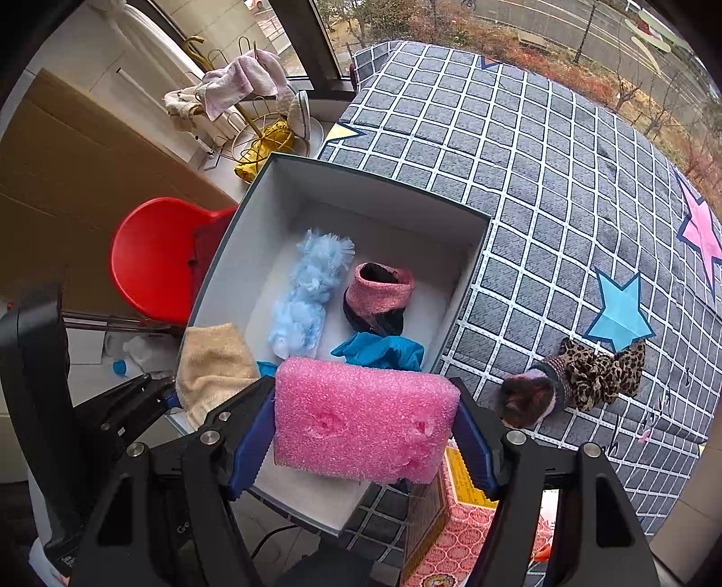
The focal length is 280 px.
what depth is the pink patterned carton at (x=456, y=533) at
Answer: about 112 millimetres
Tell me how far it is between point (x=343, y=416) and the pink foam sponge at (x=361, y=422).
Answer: about 7 millimetres
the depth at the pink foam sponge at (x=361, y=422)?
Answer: about 99 millimetres
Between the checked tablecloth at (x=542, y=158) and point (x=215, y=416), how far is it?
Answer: about 402 millimetres
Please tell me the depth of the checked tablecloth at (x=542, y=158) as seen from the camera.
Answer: about 262 millimetres
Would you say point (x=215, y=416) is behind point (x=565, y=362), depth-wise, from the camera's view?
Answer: no
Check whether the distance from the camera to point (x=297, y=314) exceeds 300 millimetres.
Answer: no
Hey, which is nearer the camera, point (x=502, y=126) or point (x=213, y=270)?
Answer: point (x=213, y=270)
